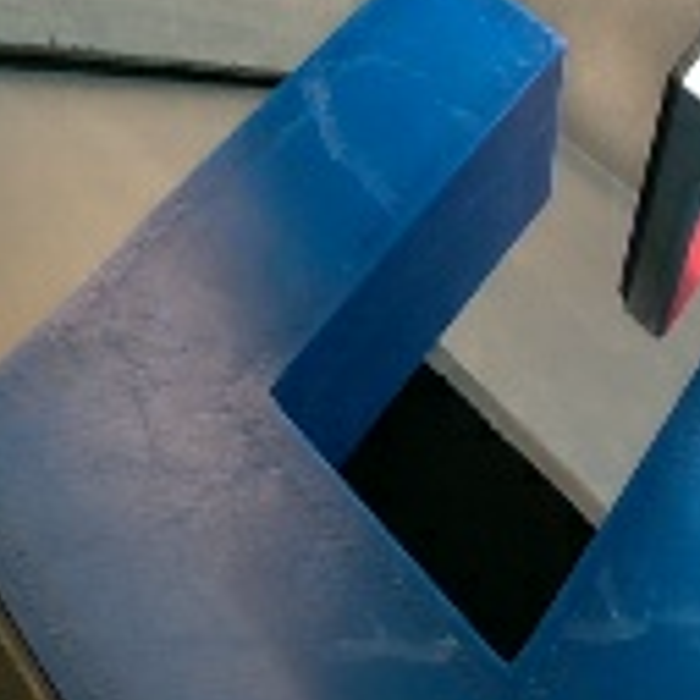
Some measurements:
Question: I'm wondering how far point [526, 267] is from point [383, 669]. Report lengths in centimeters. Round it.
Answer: 24

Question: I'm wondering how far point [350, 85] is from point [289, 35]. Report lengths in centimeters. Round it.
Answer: 20

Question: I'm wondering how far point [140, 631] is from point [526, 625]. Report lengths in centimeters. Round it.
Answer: 6

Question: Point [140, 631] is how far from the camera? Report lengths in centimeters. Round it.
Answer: 14

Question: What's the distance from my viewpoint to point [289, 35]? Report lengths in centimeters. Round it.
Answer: 38

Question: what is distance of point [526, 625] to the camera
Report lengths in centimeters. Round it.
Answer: 14

